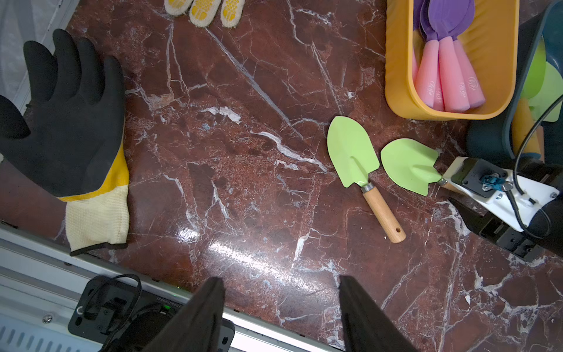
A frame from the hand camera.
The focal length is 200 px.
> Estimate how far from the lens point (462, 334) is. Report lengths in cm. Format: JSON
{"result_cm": 34.4}
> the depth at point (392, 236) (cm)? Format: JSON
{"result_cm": 28.4}
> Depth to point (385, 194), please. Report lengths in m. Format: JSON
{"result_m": 0.316}
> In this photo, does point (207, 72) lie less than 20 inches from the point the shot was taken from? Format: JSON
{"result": true}
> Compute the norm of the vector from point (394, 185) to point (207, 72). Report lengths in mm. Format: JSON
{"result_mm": 325}
